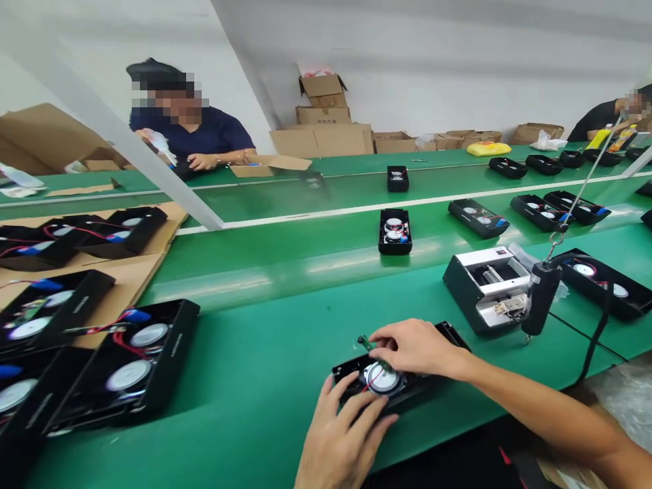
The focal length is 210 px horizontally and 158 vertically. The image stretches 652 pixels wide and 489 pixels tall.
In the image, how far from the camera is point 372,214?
30.43 inches

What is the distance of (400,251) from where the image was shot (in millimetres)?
577

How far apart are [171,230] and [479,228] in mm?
1020

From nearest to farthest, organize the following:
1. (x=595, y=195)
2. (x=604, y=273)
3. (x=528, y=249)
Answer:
(x=604, y=273)
(x=528, y=249)
(x=595, y=195)

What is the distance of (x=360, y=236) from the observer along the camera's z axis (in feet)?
2.40

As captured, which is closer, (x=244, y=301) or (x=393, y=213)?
(x=244, y=301)

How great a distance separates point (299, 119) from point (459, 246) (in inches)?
97.46

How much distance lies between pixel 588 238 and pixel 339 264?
899mm

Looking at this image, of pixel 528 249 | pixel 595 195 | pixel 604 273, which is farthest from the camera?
pixel 595 195

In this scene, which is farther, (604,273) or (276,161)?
(276,161)

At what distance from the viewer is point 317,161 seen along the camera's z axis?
51.74 inches

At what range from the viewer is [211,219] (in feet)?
2.90

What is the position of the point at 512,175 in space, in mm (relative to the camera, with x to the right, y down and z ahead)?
(944, -498, 873)

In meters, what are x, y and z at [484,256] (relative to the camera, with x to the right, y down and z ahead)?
(0.314, 0.034, 0.362)

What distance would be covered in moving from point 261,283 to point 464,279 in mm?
505

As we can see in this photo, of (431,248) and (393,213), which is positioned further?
(393,213)

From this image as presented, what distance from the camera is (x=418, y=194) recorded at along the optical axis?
94.1 cm

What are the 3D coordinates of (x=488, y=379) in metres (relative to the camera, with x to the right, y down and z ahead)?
(0.194, 0.228, 0.217)

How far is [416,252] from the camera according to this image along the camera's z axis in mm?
631

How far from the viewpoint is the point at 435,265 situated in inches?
22.96

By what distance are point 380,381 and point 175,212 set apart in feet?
3.33

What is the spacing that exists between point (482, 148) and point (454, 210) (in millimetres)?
927

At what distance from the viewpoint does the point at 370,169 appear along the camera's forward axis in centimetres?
109.3
